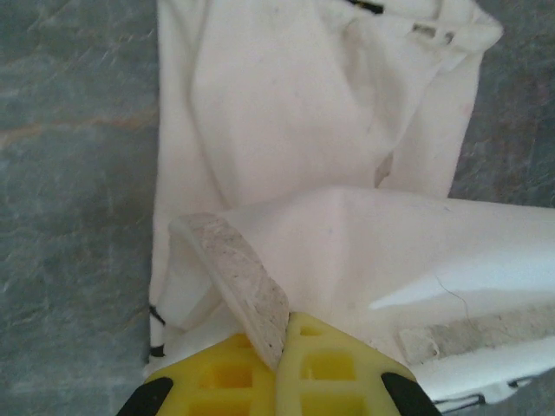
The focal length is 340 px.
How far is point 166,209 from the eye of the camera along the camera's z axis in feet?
0.609

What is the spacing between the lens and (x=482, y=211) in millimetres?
131

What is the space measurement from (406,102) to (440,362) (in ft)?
0.512

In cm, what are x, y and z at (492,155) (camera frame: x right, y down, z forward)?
(18.1, -4.4, 28.0)

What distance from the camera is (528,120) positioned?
0.291m

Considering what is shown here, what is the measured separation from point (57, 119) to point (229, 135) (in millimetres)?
82

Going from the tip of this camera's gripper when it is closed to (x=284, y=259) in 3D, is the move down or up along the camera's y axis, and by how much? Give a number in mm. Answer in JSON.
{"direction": "up", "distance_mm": 20}

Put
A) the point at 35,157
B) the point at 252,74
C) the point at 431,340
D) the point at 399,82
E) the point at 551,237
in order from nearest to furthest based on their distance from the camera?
the point at 431,340, the point at 551,237, the point at 35,157, the point at 252,74, the point at 399,82

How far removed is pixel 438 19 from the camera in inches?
9.20

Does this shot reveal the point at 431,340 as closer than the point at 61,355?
Yes

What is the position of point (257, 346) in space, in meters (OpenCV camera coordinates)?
(-0.004, 0.030, 0.074)

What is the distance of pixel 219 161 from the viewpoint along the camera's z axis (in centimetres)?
18.6

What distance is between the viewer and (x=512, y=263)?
11.9cm

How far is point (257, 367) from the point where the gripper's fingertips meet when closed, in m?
0.026

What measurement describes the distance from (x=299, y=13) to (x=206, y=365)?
0.188 m

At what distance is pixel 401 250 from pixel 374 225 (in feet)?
0.040

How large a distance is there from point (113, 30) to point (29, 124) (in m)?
0.059

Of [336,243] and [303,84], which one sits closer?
[336,243]

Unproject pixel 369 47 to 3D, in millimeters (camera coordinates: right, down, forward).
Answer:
(57, -96, 200)

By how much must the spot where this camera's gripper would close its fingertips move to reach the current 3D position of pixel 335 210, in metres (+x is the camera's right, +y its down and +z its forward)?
(0.020, -0.034, 0.022)

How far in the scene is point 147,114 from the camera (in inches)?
6.87

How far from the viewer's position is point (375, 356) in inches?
2.73

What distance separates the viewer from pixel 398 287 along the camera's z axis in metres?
0.106

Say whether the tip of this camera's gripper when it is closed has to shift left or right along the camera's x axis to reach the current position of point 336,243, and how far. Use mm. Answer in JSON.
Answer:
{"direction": "right", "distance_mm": 19}

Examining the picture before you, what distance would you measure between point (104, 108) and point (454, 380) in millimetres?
182

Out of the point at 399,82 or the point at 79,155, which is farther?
the point at 399,82

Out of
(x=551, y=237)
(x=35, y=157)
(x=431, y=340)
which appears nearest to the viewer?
(x=431, y=340)
